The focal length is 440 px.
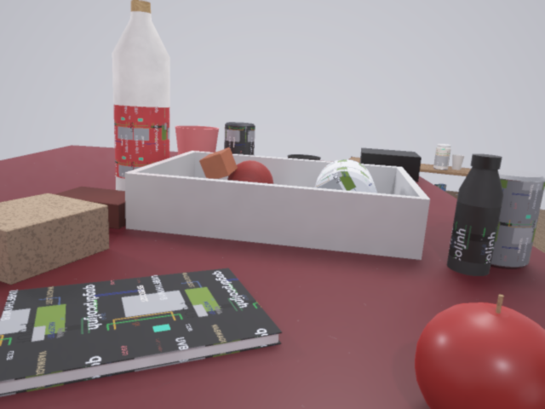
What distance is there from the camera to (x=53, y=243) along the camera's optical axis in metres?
0.437

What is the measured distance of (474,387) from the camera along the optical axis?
0.721 ft

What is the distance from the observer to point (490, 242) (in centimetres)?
48.3

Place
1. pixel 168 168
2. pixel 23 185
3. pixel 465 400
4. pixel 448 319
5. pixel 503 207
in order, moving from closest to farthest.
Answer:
pixel 465 400
pixel 448 319
pixel 503 207
pixel 168 168
pixel 23 185

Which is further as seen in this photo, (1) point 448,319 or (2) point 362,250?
(2) point 362,250

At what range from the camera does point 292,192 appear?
21.20 inches

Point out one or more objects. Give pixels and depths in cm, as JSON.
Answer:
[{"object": "book", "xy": [125, 327], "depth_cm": 32.4}, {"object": "bottle", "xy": [140, 95], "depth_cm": 67.2}, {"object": "box", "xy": [48, 234], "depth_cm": 43.1}]

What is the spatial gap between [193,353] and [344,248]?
0.282m

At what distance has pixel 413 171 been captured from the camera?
1062mm

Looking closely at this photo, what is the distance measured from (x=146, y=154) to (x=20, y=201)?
0.769ft

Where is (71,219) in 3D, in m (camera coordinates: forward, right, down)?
(0.453, -0.207, 0.015)

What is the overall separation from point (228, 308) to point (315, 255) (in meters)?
0.188

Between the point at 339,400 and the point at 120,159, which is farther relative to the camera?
the point at 120,159

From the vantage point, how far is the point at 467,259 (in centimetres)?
48.9

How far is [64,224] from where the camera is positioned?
44.6 centimetres

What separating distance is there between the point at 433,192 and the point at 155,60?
629 mm

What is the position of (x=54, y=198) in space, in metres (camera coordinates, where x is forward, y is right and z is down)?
(0.509, -0.253, -0.006)

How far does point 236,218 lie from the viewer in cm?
55.7
